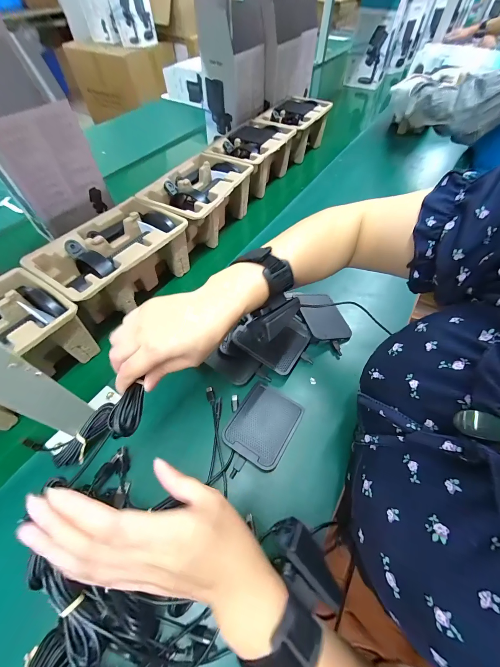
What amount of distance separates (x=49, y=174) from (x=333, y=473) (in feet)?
2.27

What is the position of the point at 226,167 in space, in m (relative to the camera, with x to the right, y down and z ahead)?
(-0.052, -0.368, 0.590)

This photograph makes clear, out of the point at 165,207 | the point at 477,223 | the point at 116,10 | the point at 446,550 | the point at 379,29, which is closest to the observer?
the point at 446,550

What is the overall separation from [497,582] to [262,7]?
1.07 meters

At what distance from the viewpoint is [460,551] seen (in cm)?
15.0

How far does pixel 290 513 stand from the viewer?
0.984ft

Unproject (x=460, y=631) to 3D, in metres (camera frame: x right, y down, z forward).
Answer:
(0.110, 0.156, 0.139)

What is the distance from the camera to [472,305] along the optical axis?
0.702 feet

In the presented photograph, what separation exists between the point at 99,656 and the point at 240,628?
0.485ft

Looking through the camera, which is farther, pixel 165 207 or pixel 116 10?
pixel 116 10

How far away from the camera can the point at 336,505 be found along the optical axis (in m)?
0.31

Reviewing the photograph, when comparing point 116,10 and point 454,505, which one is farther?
point 116,10

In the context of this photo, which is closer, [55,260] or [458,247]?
[458,247]

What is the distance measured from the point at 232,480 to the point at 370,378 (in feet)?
0.66

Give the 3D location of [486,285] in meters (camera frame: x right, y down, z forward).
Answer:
(0.184, -0.038, 0.207)

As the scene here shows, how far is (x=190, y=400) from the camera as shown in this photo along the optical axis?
380mm

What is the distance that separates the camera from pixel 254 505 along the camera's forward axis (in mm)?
304

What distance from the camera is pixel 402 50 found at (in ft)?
4.17

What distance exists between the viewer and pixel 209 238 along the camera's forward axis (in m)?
0.56

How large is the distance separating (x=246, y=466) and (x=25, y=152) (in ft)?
2.03

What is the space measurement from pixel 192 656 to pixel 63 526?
191mm

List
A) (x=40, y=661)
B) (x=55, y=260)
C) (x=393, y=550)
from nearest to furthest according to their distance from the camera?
(x=393, y=550) → (x=40, y=661) → (x=55, y=260)

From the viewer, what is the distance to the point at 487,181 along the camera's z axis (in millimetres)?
204
